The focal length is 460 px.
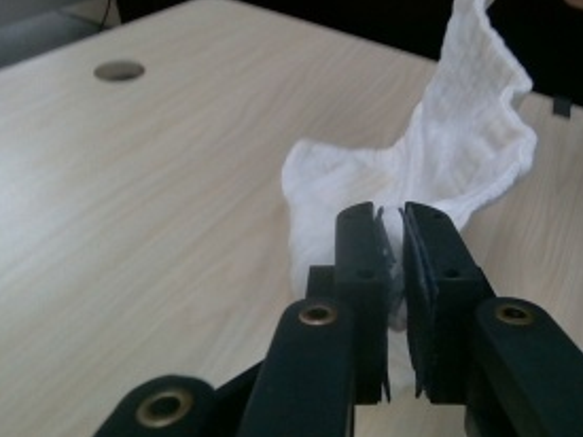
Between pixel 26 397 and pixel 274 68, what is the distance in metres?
0.395

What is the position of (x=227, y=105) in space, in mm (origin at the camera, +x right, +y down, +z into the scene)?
(-61, -112, 462)

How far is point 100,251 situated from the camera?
1.052 feet

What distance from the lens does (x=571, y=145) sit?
1.431 ft

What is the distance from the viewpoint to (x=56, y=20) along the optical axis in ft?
6.546

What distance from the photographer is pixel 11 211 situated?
34.5cm

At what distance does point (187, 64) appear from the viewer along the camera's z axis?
1.701 feet

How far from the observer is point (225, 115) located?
0.449m

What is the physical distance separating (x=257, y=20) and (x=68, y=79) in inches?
10.12

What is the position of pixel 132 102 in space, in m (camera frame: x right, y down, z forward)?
(-0.150, -0.111, 0.458)

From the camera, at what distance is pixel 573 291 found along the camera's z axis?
302 millimetres

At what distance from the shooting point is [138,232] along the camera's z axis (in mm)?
334

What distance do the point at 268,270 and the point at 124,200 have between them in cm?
12.7

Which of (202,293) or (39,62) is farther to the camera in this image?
(39,62)

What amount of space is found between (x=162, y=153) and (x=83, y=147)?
2.51 inches

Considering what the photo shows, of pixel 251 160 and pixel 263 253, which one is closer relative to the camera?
pixel 263 253

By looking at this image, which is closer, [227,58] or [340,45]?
[227,58]
